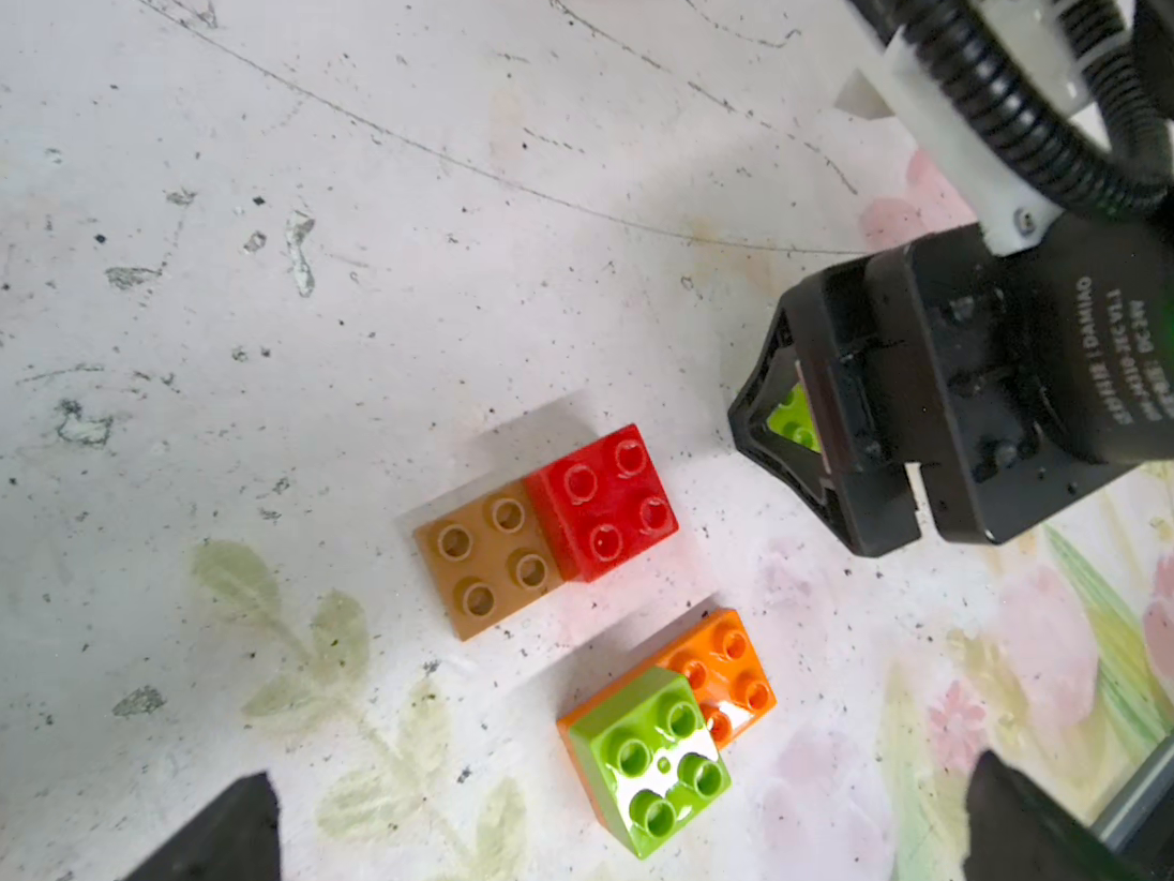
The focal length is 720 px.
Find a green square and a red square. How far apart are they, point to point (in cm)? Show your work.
Green square: at (646, 753), depth ≈ 18.5 cm
Red square: at (596, 494), depth ≈ 19.8 cm
Difference in the image plane ≈ 6.3 cm
Depth difference = 19.8 - 18.5 = 1.3 cm
Distance = √(difference in the image plane² + depth difference²) = √(6.3² + 1.3²) = 6.4 cm
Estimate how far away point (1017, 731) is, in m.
0.278
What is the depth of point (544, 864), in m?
0.203
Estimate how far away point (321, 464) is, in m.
0.198
